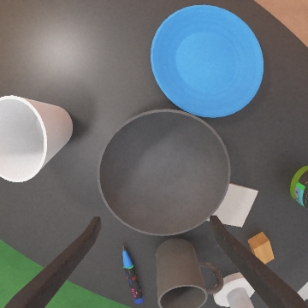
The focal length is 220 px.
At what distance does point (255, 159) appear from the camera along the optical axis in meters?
0.301

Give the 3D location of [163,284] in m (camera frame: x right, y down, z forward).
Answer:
(0.013, 0.168, 0.244)

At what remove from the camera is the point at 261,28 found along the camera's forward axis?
0.838 feet

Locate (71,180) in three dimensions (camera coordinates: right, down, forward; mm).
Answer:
(-122, 39, 303)

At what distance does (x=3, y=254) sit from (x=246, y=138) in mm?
693

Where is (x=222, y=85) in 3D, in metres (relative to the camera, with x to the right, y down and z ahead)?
(0.092, -0.092, 0.272)

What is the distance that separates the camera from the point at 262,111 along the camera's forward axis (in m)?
0.285

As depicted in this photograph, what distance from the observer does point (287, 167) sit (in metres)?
0.306

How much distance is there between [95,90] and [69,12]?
12.7cm

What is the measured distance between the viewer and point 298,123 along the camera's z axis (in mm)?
289

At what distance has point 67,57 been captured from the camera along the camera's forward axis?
0.860ft

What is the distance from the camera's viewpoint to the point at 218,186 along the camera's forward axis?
26.4 centimetres

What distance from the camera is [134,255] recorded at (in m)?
0.336

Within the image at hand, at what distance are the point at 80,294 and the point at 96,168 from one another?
490 mm

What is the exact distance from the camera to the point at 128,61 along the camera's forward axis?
26.7 centimetres
